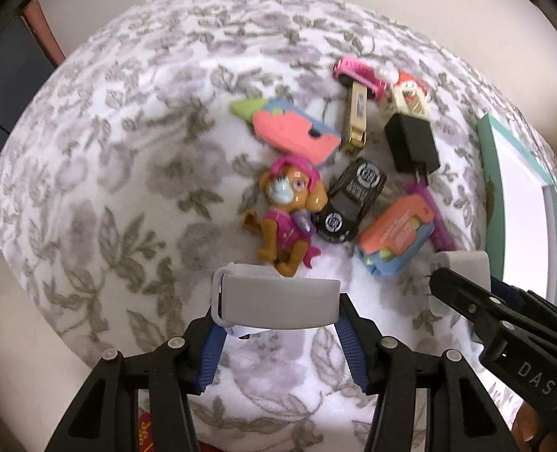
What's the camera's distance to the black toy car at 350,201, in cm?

15.4

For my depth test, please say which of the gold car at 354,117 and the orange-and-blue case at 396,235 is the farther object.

gold car

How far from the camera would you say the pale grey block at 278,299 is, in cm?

7.7

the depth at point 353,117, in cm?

17.8

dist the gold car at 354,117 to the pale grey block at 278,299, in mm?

170

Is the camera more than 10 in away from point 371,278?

No.

